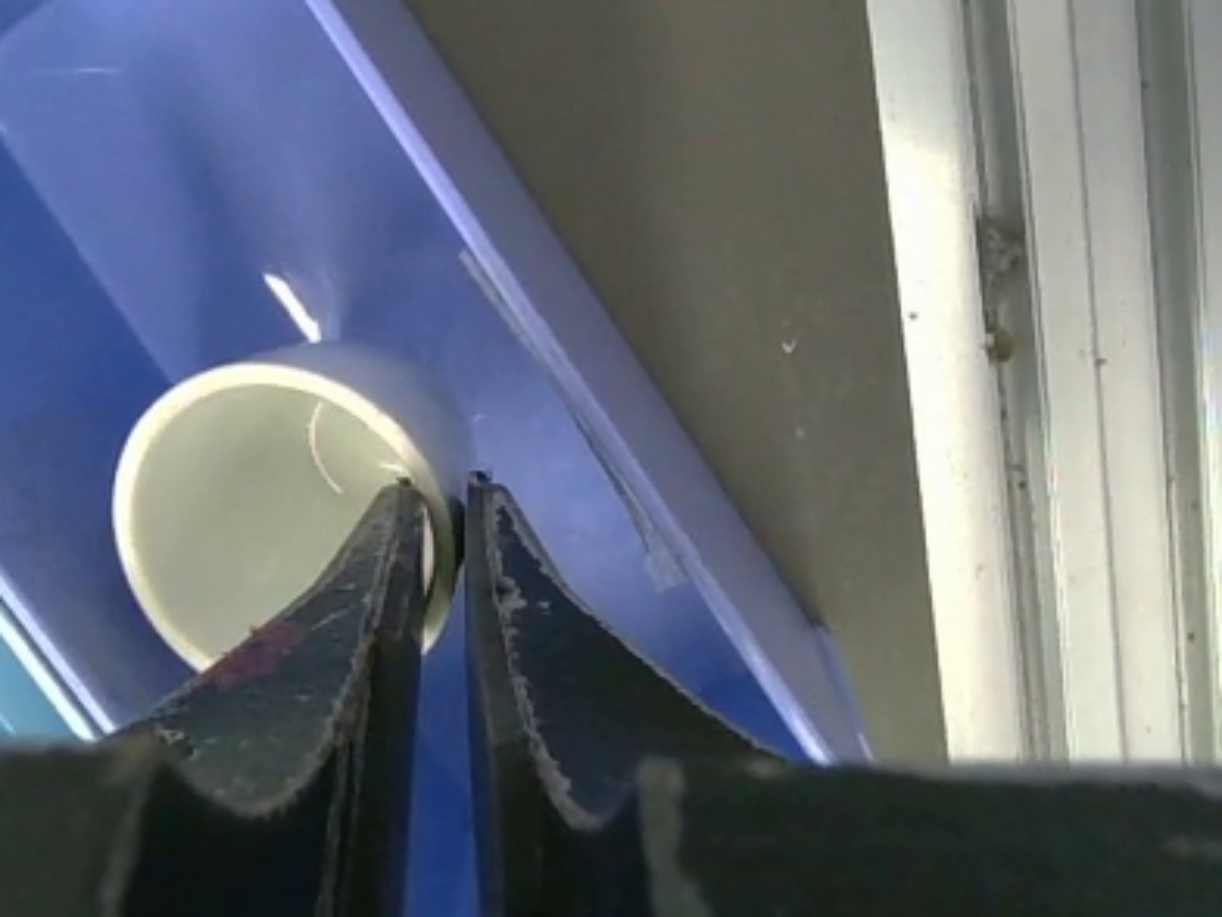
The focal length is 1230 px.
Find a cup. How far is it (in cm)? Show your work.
Position in the image: (260, 460)
Edge pixels: (113, 522), (460, 484)
Apparent span = sqrt((460 - 113)^2 + (522 - 484)^2) = 349 px
True span ≈ 4.3 cm
Distance = focal length * true span / apparent span = 1230 * 4.3 / 349 = 15.2 cm
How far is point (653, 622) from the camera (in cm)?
21.2
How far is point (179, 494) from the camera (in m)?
0.156
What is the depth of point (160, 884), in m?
0.038
